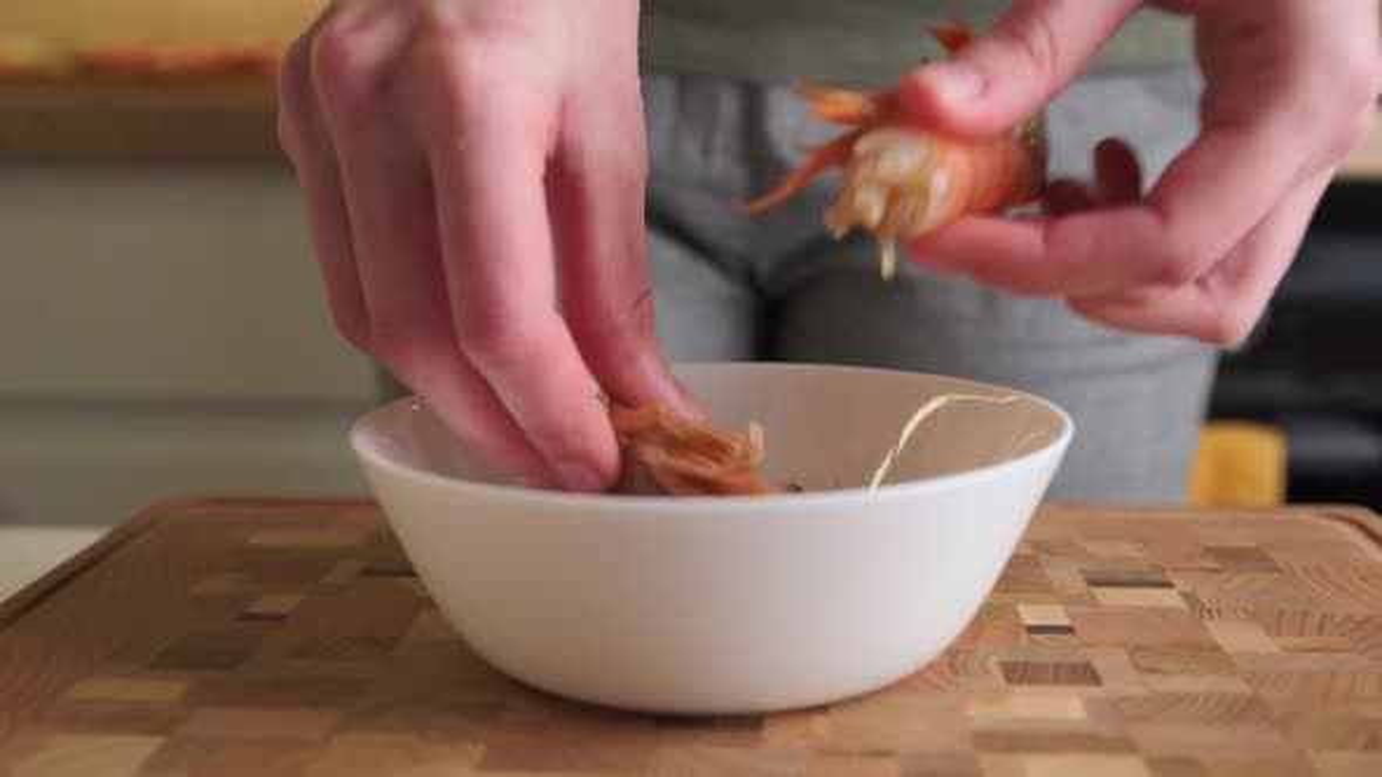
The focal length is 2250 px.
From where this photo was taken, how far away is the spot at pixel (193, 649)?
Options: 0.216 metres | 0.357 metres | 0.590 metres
0.590 metres
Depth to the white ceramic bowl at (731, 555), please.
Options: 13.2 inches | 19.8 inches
19.8 inches
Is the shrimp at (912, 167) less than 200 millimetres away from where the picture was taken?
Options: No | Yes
No
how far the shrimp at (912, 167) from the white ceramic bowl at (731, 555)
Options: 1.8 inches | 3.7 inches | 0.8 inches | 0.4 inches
3.7 inches
